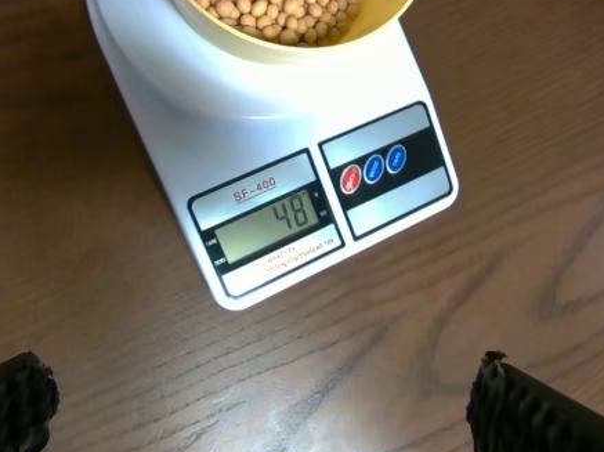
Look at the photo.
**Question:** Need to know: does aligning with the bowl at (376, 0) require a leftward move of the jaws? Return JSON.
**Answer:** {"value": false}

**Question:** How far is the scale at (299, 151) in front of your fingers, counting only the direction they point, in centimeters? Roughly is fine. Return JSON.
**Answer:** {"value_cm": 15}

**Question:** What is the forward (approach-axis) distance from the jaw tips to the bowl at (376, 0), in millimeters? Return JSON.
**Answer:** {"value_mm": 146}

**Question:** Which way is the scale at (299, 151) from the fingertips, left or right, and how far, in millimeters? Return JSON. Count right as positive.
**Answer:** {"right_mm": 16}

